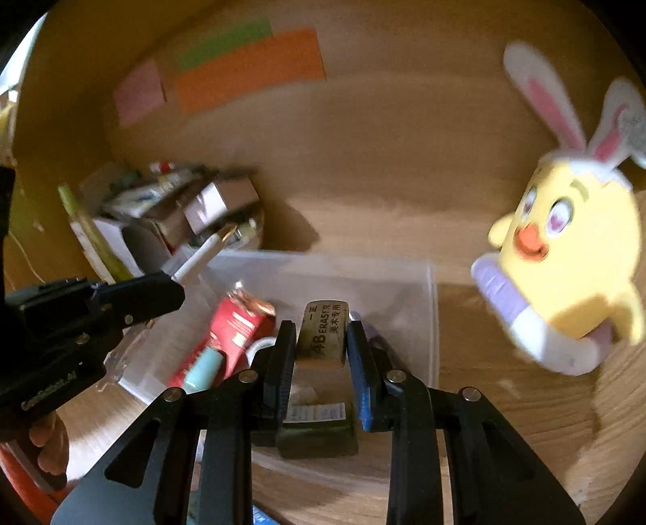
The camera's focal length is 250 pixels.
Q: At which pixel can you see any bin, and how far away, in centimetres?
A: (430, 307), 16 centimetres
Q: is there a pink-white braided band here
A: Nope
Q: Work out how far the red box is from the camera's viewpoint. Round it.
A: 22 centimetres
Q: At which pixel can you see a pen, and how far away, in centimetres?
A: (204, 254), 14 centimetres
